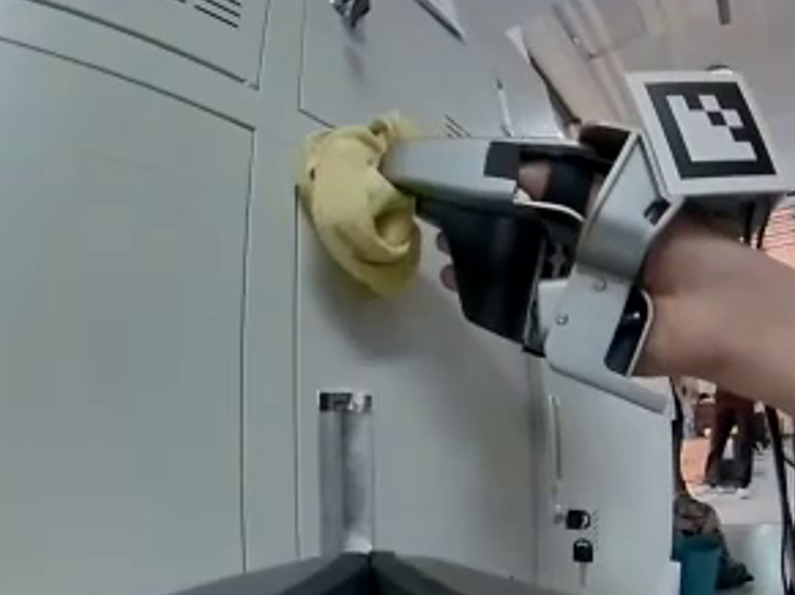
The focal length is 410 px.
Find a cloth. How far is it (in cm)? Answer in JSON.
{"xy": [359, 200], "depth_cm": 19.3}
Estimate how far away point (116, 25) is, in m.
0.160
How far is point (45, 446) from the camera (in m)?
0.132
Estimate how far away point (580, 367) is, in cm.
16.9
